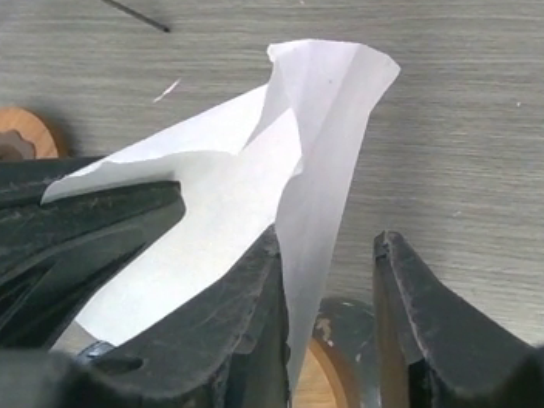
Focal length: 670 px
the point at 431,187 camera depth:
39 cm
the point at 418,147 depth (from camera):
39 cm
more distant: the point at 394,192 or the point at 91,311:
the point at 394,192
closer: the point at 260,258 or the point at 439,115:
the point at 260,258
